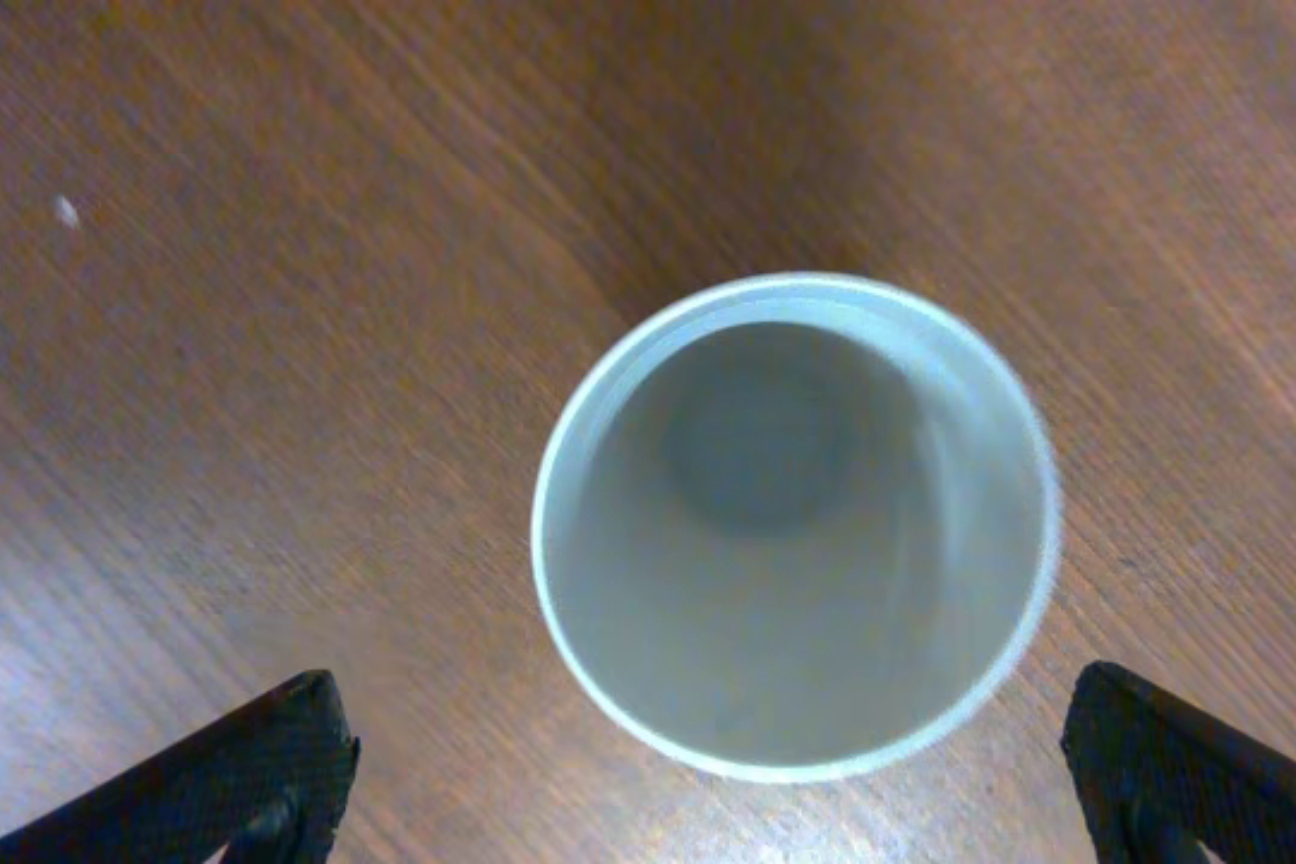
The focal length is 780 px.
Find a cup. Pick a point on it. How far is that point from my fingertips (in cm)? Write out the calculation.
Where the fingertips would meet: pixel (710, 709), depth ≈ 9.5 cm
Cup: pixel (798, 495), depth ≈ 20.0 cm
Ahead = object depth - fingertip depth = 20.0 - 9.5 = 10.5 cm
Right of the fingertips ≈ 2.1 cm
Down from the fingertips ≈ -1.8 cm
Total distance = √(ahead² + right² + down²) = √(10.5² + 2.1² + (-1.8)²) = 10.9 cm
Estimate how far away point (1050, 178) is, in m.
0.190
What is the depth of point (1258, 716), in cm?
21.2
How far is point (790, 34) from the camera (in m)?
0.185
